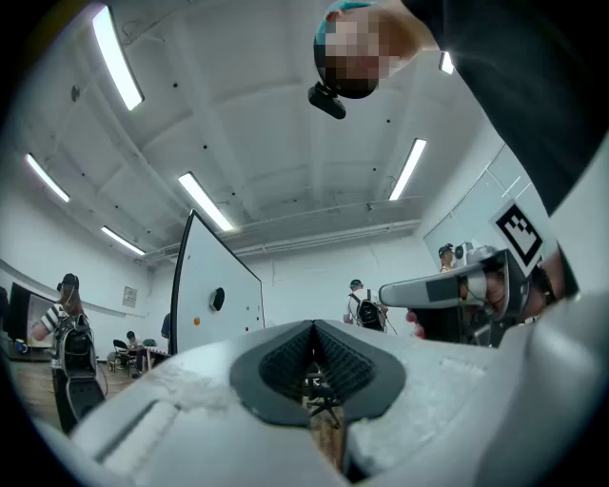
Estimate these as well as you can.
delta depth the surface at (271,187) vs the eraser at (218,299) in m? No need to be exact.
~2.3 meters

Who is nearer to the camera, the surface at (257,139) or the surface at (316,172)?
the surface at (257,139)

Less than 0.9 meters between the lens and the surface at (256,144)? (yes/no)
no

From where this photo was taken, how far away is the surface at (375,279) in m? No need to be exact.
~3.1 meters

